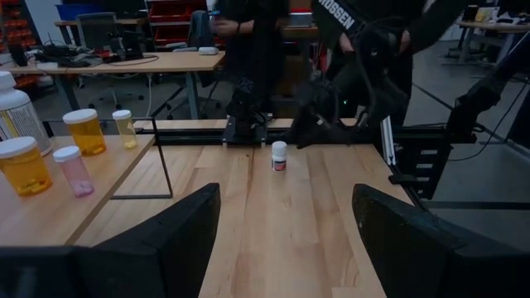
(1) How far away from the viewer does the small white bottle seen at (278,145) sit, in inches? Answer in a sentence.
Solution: The range from the camera to the small white bottle seen at (278,145) is 25.4 in.
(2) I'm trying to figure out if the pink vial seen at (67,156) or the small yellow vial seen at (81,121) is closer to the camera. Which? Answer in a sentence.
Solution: Between the pink vial seen at (67,156) and the small yellow vial seen at (81,121), the one closer to the camera is the pink vial.
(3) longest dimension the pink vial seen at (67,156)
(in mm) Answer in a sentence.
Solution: In the real world, the longest dimension of the pink vial seen at (67,156) is about 65 mm.
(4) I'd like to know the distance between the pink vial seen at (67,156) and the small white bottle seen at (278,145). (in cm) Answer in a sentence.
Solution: distance from the pink vial seen at (67,156) to the small white bottle seen at (278,145) is roughly 42.5 cm
